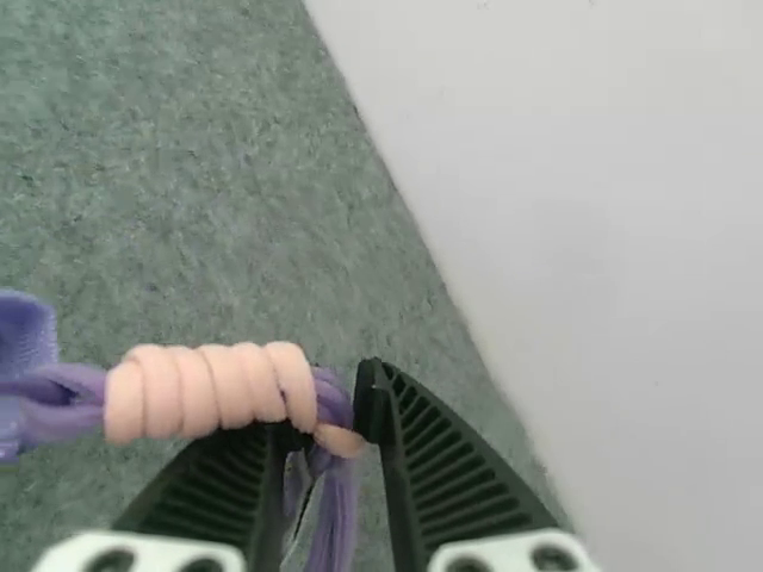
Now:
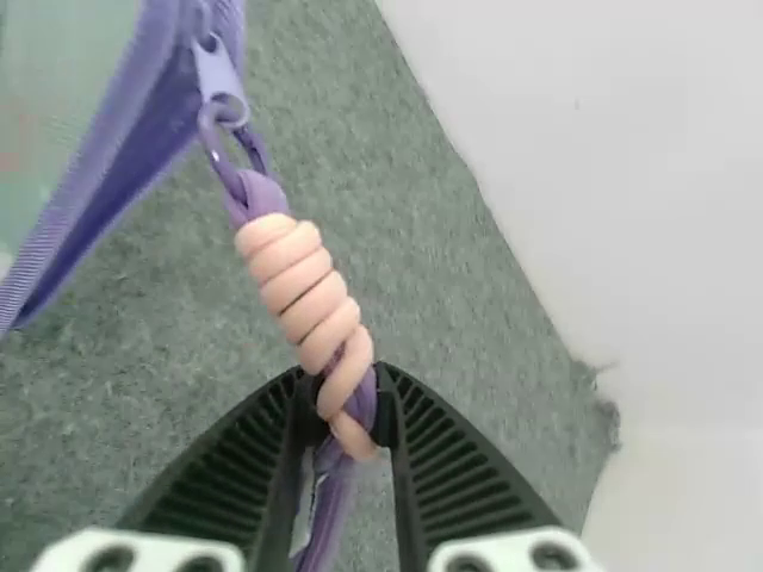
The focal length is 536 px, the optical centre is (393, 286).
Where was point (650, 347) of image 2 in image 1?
out of view
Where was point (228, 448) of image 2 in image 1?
on the gripper
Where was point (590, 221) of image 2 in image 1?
[665, 471]
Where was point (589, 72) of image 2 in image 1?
[668, 302]
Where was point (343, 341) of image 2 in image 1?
moved
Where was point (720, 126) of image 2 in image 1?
out of view
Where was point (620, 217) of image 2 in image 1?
[709, 480]
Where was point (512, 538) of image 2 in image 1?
on the gripper
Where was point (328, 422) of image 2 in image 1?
on the gripper
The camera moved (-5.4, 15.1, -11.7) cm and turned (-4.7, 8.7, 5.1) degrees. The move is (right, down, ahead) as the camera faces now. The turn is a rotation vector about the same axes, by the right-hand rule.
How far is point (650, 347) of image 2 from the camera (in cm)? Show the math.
Match in image 1: out of view, so can't triangulate
Depth ≈ 60.7 cm
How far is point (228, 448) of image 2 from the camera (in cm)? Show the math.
Match in image 1: it moves with the camera, so can't triangulate
Depth ≈ 9.1 cm
